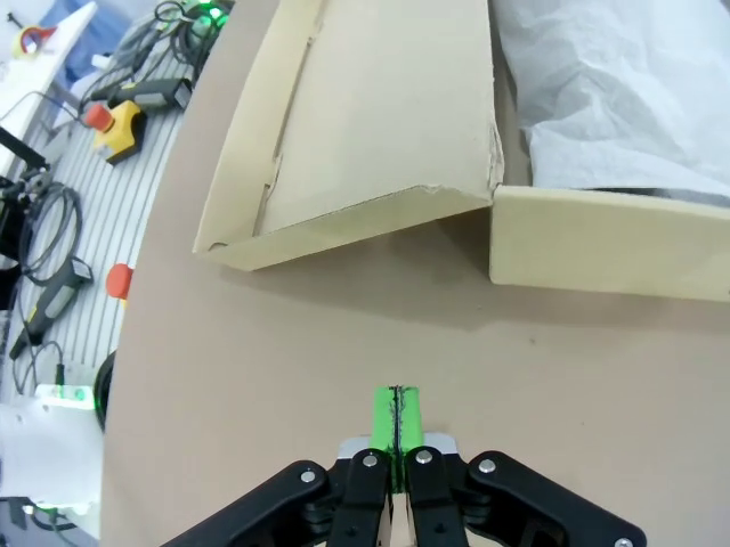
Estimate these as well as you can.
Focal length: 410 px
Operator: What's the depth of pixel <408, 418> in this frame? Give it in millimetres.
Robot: 121 millimetres.
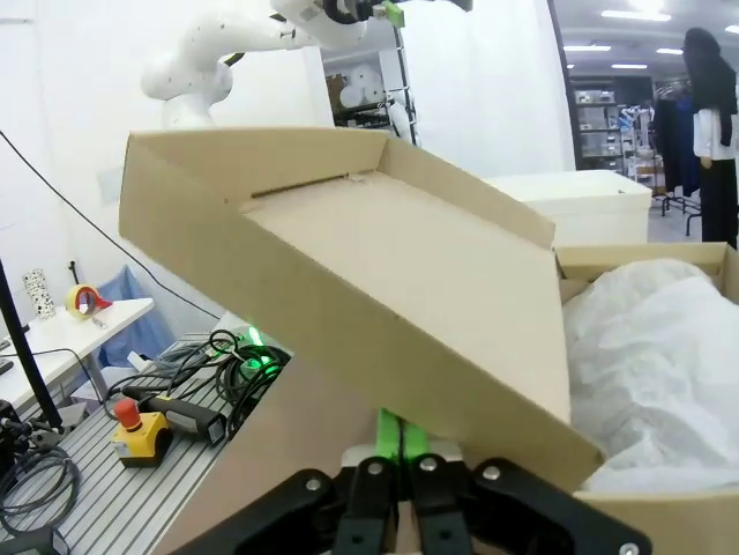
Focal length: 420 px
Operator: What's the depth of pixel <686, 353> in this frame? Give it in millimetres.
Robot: 214 millimetres.
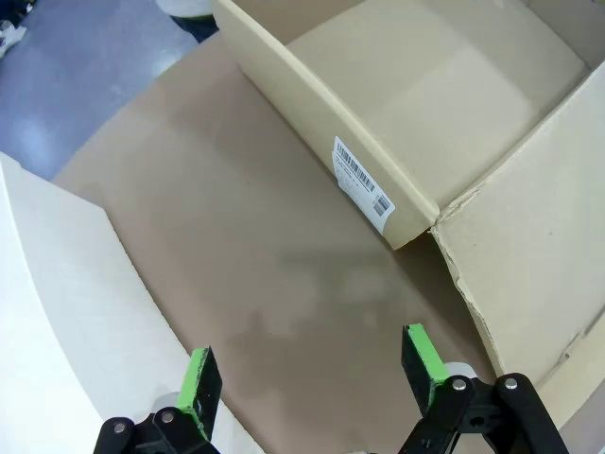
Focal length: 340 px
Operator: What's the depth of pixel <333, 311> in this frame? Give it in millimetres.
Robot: 258 millimetres.
